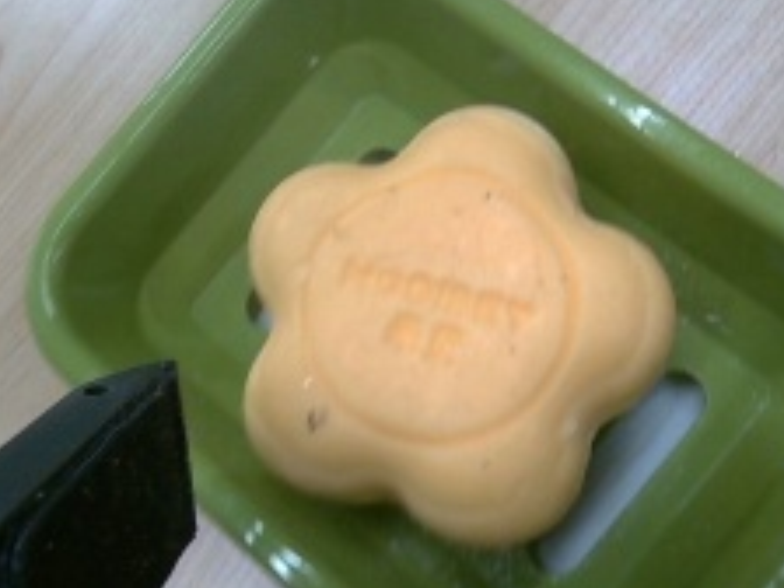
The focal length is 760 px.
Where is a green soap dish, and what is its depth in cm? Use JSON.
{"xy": [138, 229], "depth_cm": 13.3}
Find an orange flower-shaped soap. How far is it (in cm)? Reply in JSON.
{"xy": [456, 323], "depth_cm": 10.1}
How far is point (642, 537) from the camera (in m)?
0.13
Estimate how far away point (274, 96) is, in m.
0.14
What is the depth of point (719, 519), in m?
0.12
